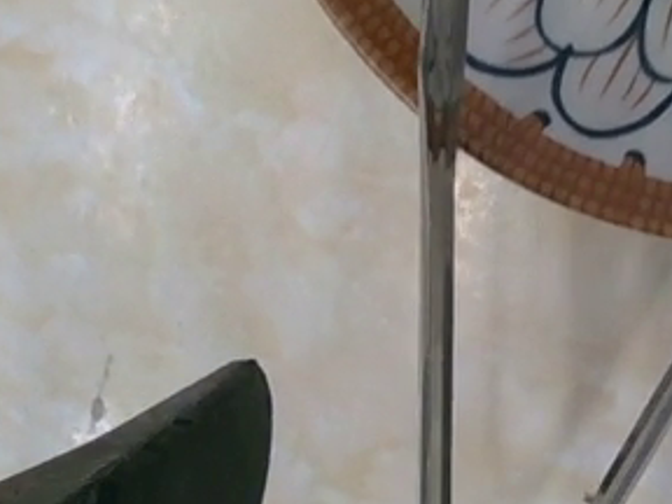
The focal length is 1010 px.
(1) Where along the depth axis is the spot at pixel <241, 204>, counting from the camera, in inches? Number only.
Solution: 10.5
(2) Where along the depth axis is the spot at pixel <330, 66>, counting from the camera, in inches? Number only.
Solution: 9.6
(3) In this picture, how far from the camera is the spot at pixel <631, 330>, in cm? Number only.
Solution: 23.0
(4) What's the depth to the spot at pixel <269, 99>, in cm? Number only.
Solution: 25.4
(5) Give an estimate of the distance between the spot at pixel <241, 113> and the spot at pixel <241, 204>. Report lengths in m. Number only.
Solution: 0.023
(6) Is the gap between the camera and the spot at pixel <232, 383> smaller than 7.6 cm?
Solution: No.
